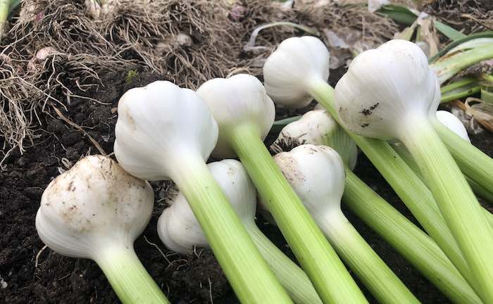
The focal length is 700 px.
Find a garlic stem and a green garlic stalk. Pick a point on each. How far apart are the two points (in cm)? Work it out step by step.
Garlic stem: pixel (400, 182), depth ~ 44.9 cm
Green garlic stalk: pixel (312, 83), depth ~ 50.9 cm
Gap across the image ~ 8.6 cm
Depth gap = 50.9 - 44.9 = 6.0 cm
Total distance = sqrt(gap across the image**2 + depth gap**2) = sqrt(8.6**2 + 6.0**2) = 10.5 cm
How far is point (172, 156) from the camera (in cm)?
41.1
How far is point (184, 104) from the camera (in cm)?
41.4
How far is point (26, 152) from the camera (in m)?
0.523
